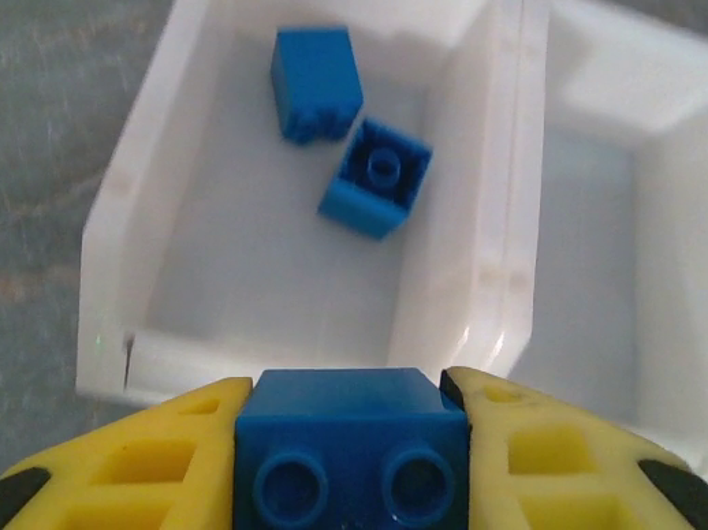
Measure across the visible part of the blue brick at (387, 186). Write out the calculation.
Real size ~ 3.2 cm
Edges: (342, 164), (415, 200)
Size in pixels = sqrt((415 - 342)**2 + (200 - 164)**2) = 81 px
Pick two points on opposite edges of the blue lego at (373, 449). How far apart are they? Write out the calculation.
Real size ~ 2.9 cm
Edges: (237, 449), (468, 449)
Size in pixels = 468 - 237 = 231 px
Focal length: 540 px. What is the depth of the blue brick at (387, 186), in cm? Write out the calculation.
Depth = focal length * real size / size in pixels = 540 * 3.2 / 81 = 21.3 cm
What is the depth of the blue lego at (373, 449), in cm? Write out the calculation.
Depth = focal length * real size / size in pixels = 540 * 2.9 / 231 = 6.8 cm
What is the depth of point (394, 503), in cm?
6.5
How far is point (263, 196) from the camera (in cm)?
23.6
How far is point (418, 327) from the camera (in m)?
0.197
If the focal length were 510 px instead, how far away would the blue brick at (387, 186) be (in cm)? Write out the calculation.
Depth = focal length * real size / size in pixels = 510 * 3.2 / 81 = 20.1 cm
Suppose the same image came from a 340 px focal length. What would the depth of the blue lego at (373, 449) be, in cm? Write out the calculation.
Depth = focal length * real size / size in pixels = 340 * 2.9 / 231 = 4.3 cm
